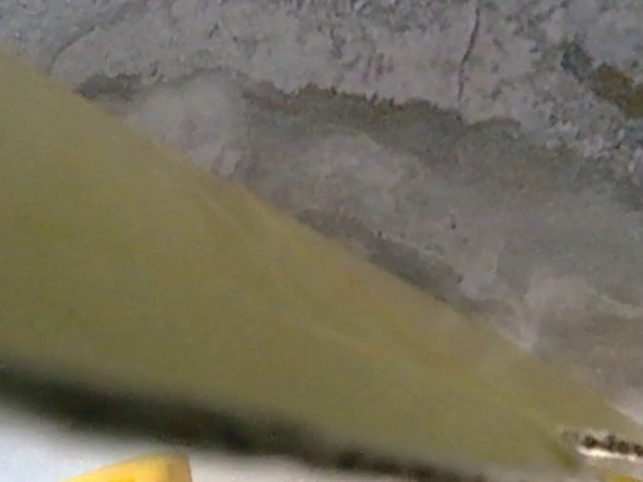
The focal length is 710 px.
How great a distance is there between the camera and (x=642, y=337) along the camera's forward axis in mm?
84

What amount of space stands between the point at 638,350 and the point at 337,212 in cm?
4.1

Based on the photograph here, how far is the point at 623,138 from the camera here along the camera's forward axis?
77mm

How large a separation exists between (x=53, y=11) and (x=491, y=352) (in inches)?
3.14

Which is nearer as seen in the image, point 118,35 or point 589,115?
point 589,115

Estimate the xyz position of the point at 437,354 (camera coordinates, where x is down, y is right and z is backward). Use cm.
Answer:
(1.4, 1.5, -9.0)

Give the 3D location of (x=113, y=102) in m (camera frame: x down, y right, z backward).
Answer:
(-0.021, -0.031, -0.105)

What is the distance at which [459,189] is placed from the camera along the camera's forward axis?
0.087m

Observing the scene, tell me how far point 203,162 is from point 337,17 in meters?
0.030

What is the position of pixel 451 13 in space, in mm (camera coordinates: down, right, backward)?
(-26, 15, -80)

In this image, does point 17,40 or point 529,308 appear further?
point 17,40

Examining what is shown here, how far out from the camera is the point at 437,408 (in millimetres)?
84

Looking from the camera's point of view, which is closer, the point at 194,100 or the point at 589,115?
the point at 589,115

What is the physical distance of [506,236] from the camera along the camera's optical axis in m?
0.087

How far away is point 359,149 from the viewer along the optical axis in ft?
0.299

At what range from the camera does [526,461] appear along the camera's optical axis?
82 mm

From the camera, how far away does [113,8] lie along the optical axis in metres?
0.100

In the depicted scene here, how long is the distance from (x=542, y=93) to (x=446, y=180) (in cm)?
1.6

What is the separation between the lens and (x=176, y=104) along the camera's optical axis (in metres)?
0.101
